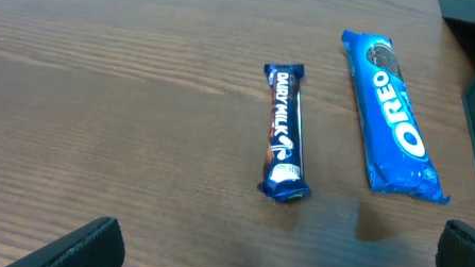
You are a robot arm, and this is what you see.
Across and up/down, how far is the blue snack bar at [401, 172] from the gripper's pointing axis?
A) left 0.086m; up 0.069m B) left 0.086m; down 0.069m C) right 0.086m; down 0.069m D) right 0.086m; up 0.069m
C
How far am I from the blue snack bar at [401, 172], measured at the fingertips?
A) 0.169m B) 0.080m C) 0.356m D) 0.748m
A
